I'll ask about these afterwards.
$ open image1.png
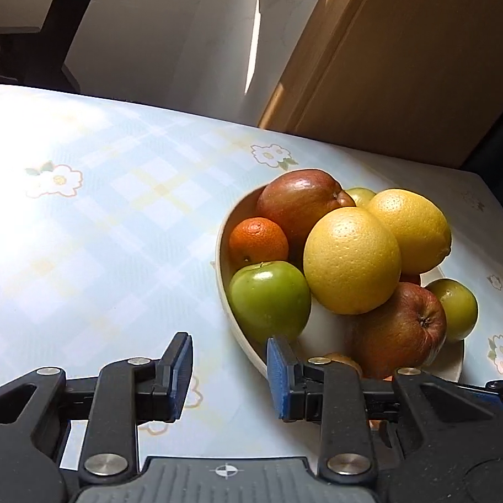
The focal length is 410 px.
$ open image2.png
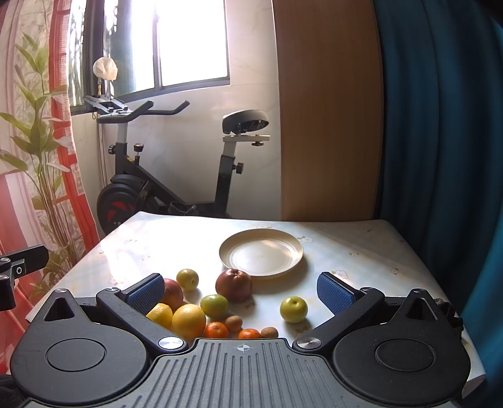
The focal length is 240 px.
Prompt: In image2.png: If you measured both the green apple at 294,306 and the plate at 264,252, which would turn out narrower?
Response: The green apple

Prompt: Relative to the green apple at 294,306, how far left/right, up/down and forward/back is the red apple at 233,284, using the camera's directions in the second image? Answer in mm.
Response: 99 millimeters left, 25 millimeters up and 55 millimeters forward

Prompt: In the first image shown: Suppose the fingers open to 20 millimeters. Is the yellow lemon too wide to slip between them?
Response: Yes

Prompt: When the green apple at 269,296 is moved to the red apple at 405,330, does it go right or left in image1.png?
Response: Right

